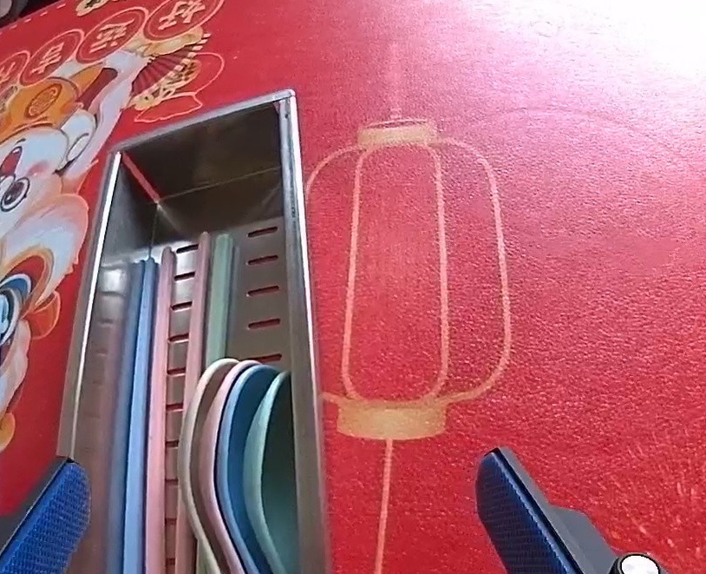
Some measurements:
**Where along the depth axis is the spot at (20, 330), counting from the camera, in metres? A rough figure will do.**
0.25 metres.

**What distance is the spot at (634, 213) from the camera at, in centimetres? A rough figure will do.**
21 centimetres.

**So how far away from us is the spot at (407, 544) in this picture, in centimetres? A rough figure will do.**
17 centimetres.

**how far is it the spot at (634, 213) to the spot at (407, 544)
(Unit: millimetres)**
164 millimetres.

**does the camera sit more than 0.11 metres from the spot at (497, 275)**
Yes.

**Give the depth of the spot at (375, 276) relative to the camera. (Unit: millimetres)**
220 millimetres.

